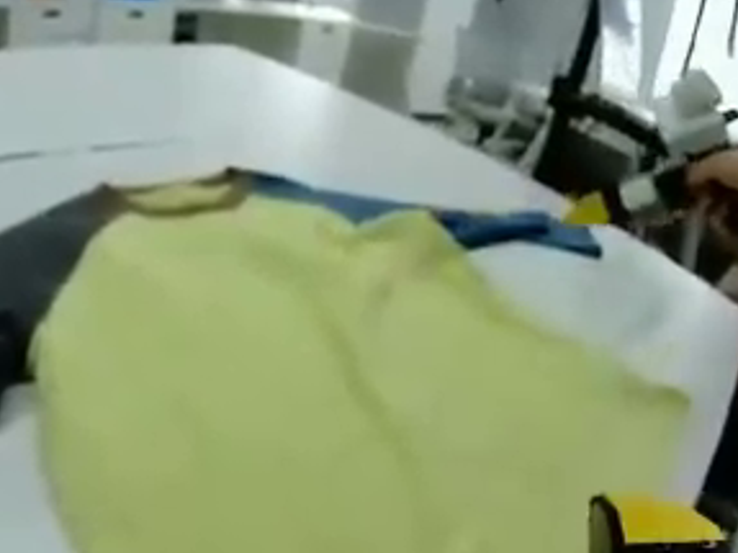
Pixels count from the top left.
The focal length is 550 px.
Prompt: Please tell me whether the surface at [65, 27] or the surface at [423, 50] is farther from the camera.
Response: the surface at [423, 50]

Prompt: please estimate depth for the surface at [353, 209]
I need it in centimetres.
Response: 48.2cm

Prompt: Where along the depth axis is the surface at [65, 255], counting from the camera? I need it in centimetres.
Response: 30.9cm

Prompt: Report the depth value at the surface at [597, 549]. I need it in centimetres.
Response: 9.6cm

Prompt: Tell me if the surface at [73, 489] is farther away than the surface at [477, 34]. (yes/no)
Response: no

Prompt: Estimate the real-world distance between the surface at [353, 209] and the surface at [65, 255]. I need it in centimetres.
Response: 25.3cm

